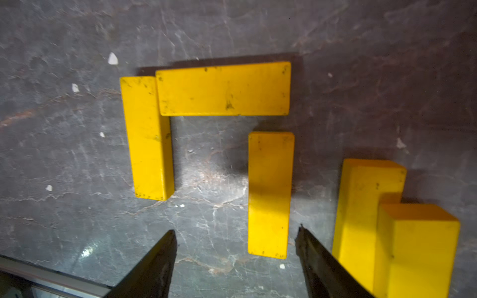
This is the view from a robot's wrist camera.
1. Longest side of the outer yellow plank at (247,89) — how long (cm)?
9.0
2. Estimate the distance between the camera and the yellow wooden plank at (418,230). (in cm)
9.1
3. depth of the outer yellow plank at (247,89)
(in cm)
10.9
